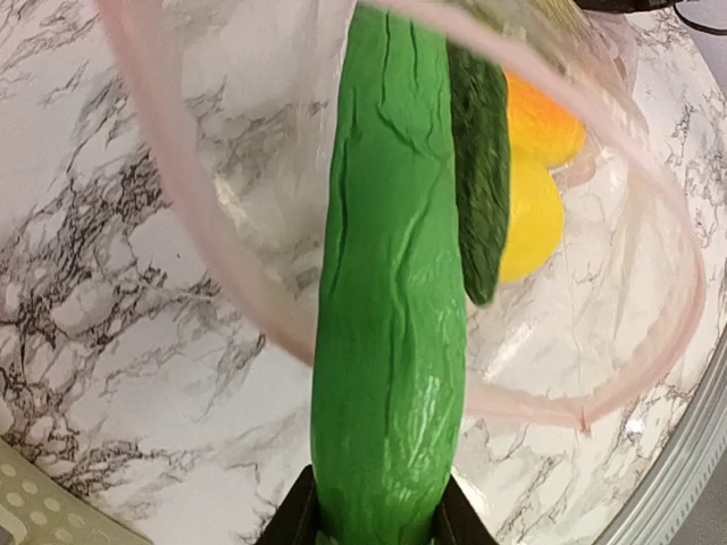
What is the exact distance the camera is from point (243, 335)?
6.89 inches

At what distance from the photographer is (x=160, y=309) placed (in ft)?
0.541

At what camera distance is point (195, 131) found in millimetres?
173

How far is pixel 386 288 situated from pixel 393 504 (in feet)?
0.126

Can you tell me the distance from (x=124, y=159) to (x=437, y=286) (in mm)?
180

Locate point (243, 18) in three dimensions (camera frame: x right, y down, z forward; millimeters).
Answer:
(-74, -153, 180)

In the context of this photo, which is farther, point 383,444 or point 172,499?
point 172,499

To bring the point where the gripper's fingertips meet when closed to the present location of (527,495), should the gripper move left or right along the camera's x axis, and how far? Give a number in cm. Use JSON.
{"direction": "right", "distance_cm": 10.3}

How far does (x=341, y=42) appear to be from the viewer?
0.195 m

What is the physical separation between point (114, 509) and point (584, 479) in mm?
308

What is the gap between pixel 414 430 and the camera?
0.061 meters

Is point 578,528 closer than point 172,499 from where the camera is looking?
No

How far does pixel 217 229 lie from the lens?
174 millimetres

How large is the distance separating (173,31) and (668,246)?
0.406m

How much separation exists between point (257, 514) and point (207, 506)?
0.027 meters

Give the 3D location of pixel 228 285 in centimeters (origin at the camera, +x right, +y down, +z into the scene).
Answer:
(-6.8, 0.3, 17.4)

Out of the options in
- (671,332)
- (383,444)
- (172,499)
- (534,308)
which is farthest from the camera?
(671,332)

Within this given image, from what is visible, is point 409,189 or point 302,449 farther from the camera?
point 302,449

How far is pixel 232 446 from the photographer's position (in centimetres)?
17.0

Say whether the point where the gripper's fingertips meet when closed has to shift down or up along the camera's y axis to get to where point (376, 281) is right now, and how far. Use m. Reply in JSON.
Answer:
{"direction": "up", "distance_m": 0.053}

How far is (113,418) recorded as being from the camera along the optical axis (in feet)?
0.505

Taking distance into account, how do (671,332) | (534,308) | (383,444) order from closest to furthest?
(383,444)
(534,308)
(671,332)

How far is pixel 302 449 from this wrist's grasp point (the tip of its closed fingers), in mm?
99

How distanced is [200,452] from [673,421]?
380 millimetres

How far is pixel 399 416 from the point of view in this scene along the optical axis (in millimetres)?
61

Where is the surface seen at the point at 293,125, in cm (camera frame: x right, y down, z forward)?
(-4.0, -8.1, 18.7)

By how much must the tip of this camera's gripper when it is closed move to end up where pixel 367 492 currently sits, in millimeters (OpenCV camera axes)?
(-2, -16, -33)
